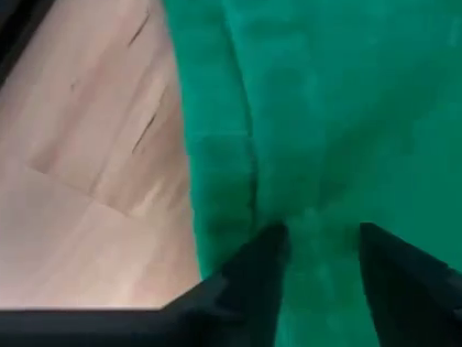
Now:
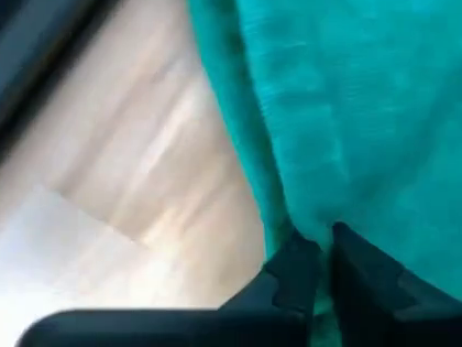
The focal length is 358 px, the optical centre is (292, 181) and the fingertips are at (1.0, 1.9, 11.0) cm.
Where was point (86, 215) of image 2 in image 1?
[68, 189]
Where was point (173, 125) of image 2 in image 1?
[154, 90]
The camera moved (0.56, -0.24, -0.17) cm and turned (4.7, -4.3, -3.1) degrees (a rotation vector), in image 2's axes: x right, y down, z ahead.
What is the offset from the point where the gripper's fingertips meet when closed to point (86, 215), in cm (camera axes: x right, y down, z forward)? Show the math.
Match in image 1: (68, 189)
Lens distortion: small
With the camera's turn undone = (68, 189) rotated by (-4.7, 4.3, 3.1) degrees = (102, 207)
Parallax in x = 102 - 86 = 16 px
Pixels from centre = 102 - 292 = -190 px
Depth = (focal length * move right - pixels from centre * move ahead) / parallax = (358 * 0.56 - (-190) * (-0.17)) / 16 = (200.48 - 32.3) / 16 = 168.18 / 16 = 10.5 cm
Right of the camera = (x - centre x) * depth / focal length = (86 - 292) * 10.5 / 358 = -6.0 cm
Down from the camera = (y - centre y) * depth / focal length = (215 - 181) * 10.5 / 358 = 1.0 cm
Offset = (right, down, depth) - fingertips = (-6.0, 1.0, 10.5) - (1.0, 1.9, 11.0) = (-7.0, -0.9, -0.5) cm
Between the fingers? no
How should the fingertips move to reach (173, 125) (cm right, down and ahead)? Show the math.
Match in image 1: (154, 90)
Lens distortion: small
With the camera's turn undone = (154, 90) rotated by (-4.7, 4.3, 3.1) degrees = (190, 116)
Parallax in x = 190 - 173 = 17 px
Pixels from centre = 190 - 292 = -102 px
Depth = (focal length * move right - pixels from centre * move ahead) / parallax = (358 * 0.56 - (-102) * (-0.17)) / 17 = (200.48 - 17.34) / 17 = 183.14 / 17 = 10.8 cm
Right of the camera = (x - centre x) * depth / focal length = (173 - 292) * 10.8 / 358 = -3.6 cm
Down from the camera = (y - centre y) * depth / focal length = (125 - 181) * 10.8 / 358 = -1.7 cm
Offset = (right, down, depth) - fingertips = (-3.6, -1.7, 10.8) - (1.0, 1.9, 11.0) = (-4.6, -3.6, -0.2) cm
Between the fingers? no
